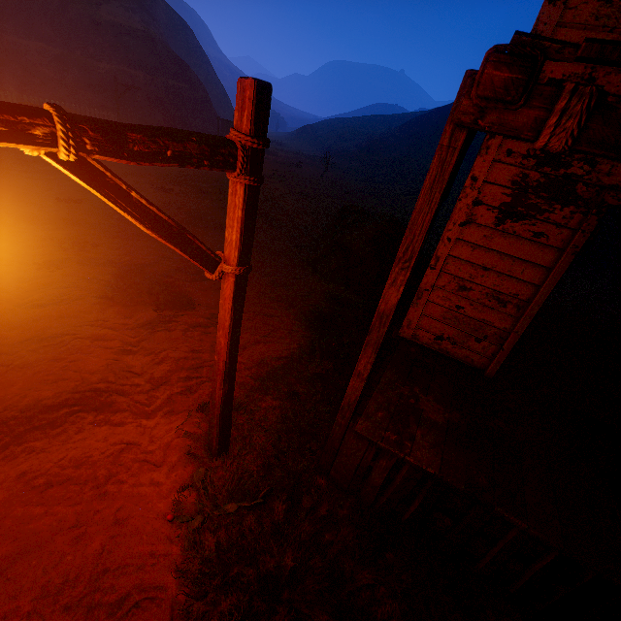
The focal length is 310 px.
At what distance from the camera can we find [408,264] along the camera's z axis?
7.22 ft

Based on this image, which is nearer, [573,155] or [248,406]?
[573,155]

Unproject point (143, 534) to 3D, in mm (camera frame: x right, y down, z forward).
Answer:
(-1437, 1920, 2666)

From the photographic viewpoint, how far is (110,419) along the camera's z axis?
3.50 metres

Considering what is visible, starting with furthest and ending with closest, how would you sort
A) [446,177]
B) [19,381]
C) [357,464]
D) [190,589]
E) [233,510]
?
[19,381] → [357,464] → [233,510] → [190,589] → [446,177]

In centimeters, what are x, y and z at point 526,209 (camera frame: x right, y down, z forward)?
(227, -106, 326)

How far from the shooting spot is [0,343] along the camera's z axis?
4070 millimetres

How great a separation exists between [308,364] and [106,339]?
3.04 m

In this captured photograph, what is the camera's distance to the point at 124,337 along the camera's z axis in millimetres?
4664

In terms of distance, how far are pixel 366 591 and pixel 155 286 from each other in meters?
5.43

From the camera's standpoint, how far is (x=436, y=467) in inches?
105

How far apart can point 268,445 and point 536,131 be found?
3467 millimetres

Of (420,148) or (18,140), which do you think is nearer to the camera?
(18,140)

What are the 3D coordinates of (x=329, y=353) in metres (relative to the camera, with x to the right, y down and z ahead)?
(0.31, 0.70, 5.06)

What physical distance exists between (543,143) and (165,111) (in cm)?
3082

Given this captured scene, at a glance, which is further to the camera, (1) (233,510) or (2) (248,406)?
(2) (248,406)

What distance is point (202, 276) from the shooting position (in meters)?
6.81

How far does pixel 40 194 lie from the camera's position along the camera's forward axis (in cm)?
880

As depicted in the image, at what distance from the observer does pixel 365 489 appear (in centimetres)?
319

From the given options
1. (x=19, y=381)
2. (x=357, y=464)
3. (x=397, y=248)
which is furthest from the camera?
(x=397, y=248)

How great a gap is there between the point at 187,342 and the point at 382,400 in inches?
125

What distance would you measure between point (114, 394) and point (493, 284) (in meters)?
4.73

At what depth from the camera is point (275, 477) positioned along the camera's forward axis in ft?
10.5
